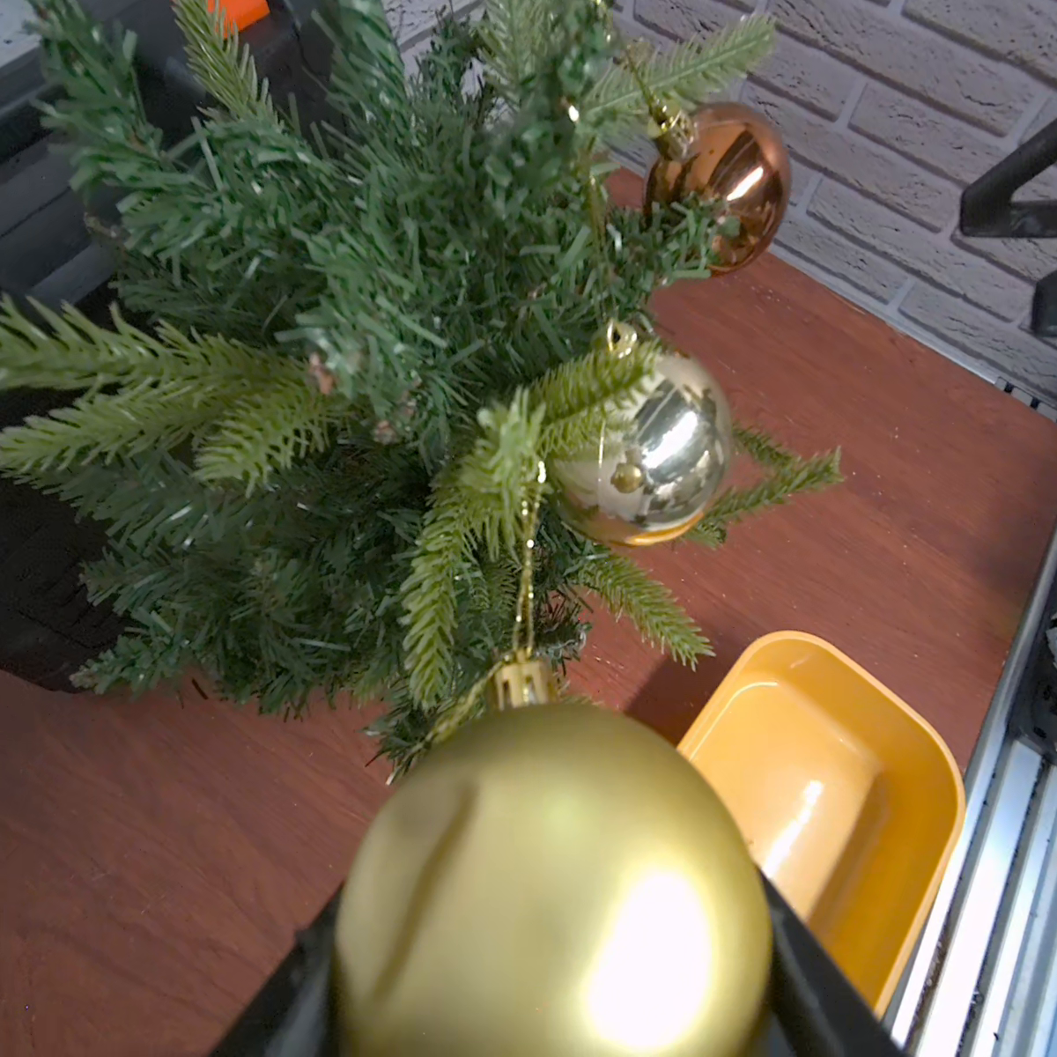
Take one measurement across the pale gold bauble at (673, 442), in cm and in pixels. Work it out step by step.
Actual size ≈ 5.2 cm
Edge pixels: (583, 532), (723, 394)
Size in pixels = √((723 - 583)² + (532 - 394)²) = 197 px
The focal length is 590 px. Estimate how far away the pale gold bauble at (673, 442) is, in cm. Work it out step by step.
Depth = focal length · actual size / size in pixels = 590 · 5.2 / 197 = 15.6 cm
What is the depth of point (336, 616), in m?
0.203
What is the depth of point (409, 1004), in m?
0.063
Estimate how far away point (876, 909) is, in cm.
37.8
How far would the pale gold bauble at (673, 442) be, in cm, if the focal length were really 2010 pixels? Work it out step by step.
Depth = focal length · actual size / size in pixels = 2010 · 5.2 / 197 = 53.1 cm
